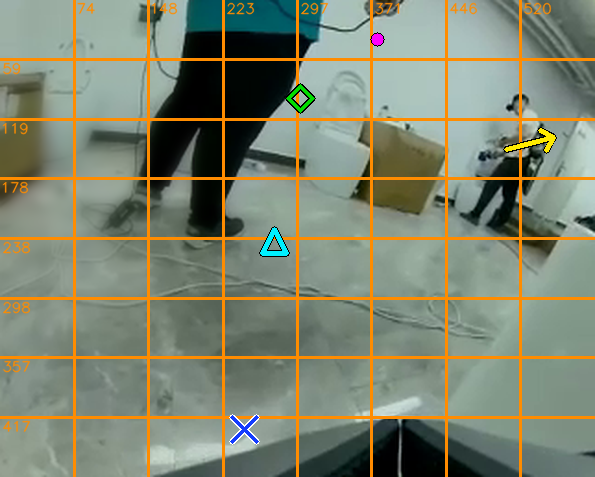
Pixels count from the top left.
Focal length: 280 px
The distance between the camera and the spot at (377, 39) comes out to 7.7 ft.
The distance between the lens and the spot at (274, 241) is 4.3 ft.
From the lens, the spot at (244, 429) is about 1.7 ft away.
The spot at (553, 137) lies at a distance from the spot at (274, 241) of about 15.2 ft.
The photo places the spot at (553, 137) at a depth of 10.2 ft.
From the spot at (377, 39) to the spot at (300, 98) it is 3.0 ft.
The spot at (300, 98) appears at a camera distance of 8.3 ft.
